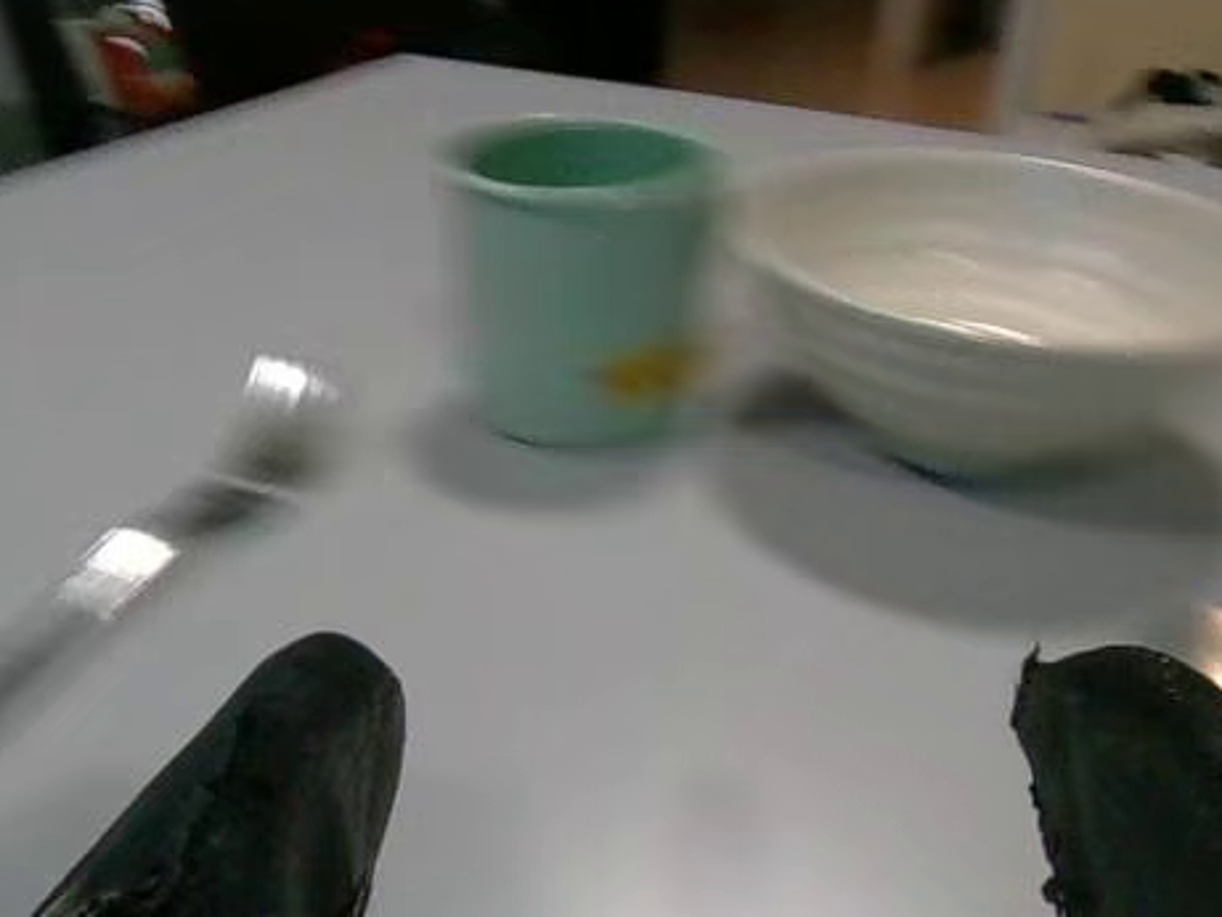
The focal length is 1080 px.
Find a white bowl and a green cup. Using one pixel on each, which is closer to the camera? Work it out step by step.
White bowl: at (1019, 300), depth ≈ 37.1 cm
Green cup: at (579, 274), depth ≈ 30.0 cm
Compare the depths: 30.0 < 37.1
Closer: green cup
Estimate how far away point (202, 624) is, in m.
0.266
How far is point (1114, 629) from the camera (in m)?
0.276
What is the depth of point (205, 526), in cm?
29.8
